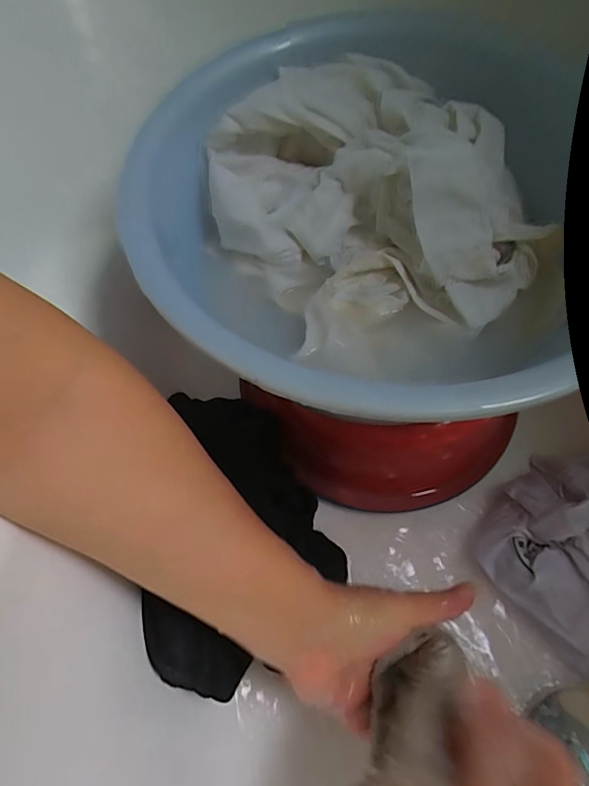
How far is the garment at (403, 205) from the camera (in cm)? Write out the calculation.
Endpoints: (217, 225), (556, 225)
Actual size ≈ 25.5 cm
Size in the image = 556 - 217 = 339 px
Focal length ≈ 440 px
Distance from the camera = focal length × actual size / size in the image = 440 × 25.5 / 339 = 33.1 cm
